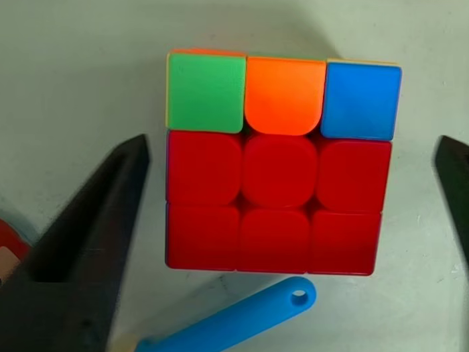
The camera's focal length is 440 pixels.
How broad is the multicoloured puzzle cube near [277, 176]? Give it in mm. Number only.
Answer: 53
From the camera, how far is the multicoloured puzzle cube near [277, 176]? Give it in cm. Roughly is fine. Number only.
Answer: 10
